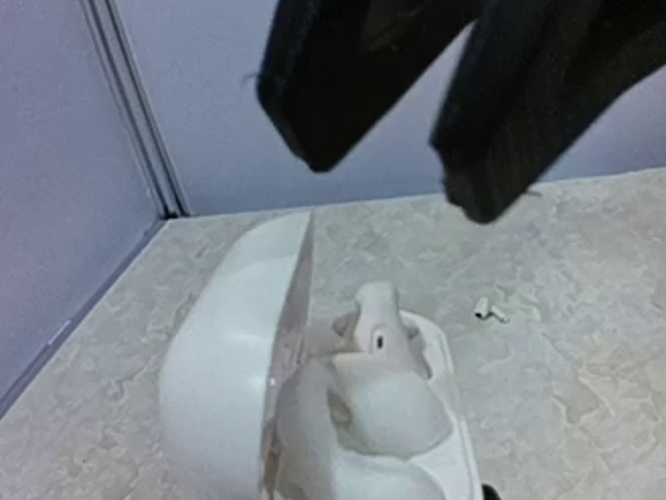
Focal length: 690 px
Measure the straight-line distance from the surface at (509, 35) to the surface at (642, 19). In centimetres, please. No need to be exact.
4
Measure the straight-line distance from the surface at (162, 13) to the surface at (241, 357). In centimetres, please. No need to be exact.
83
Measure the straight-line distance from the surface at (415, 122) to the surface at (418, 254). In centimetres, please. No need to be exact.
20
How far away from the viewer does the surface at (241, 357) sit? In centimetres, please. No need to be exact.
7
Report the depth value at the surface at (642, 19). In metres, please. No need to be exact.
0.09
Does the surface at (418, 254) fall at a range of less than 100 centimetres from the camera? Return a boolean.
True
